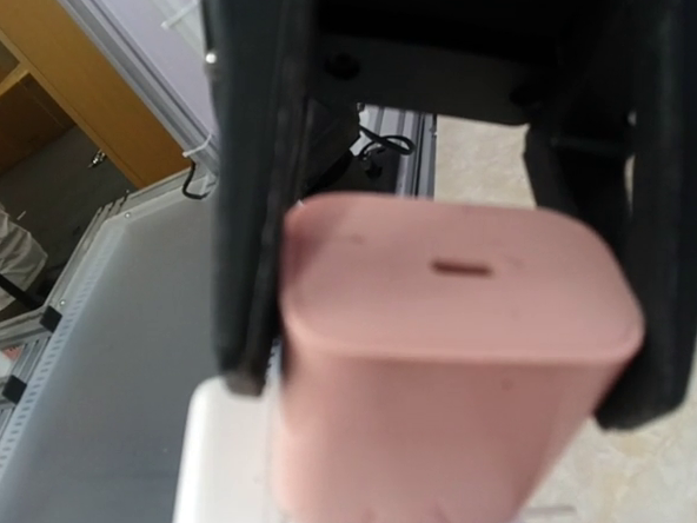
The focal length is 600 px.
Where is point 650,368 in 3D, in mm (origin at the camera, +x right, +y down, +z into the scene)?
(35, 12, 64)

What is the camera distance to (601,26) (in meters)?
0.092

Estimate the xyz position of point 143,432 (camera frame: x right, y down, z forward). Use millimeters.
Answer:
(-188, 157, 521)

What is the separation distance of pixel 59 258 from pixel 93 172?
34.57 inches

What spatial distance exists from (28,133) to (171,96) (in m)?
4.752

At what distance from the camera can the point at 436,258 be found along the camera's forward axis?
0.223ft

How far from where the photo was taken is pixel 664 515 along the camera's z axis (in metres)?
0.267

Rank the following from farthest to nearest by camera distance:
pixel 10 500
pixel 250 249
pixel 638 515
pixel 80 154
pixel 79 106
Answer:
pixel 80 154 > pixel 79 106 > pixel 10 500 > pixel 638 515 > pixel 250 249

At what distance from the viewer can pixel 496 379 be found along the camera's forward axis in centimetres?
6.0

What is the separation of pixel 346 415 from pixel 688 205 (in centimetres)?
4.5

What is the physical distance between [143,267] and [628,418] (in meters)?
0.733

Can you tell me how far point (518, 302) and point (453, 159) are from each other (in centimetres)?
50.8

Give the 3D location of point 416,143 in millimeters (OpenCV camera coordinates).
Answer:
(69, -121, 607)

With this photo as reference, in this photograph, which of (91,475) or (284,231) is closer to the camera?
(284,231)

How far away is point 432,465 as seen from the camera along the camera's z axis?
0.071 m

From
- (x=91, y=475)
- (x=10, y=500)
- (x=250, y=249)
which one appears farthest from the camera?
(x=10, y=500)

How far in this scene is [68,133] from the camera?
4.857m

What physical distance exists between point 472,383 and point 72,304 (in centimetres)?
82.9

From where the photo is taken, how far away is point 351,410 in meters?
0.063

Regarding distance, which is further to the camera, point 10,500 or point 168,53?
point 168,53

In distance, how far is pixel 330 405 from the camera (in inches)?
2.46

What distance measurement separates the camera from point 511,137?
20.94 inches

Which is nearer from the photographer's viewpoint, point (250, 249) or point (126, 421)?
point (250, 249)
